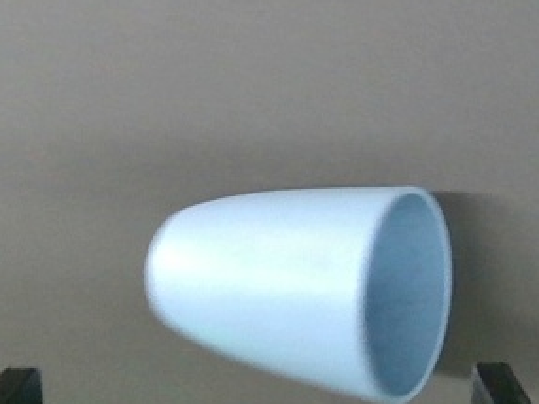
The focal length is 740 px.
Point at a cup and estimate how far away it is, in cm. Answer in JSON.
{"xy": [320, 287], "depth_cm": 24.6}
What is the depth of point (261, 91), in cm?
32.0
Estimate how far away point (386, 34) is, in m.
0.289
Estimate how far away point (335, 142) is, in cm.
30.8
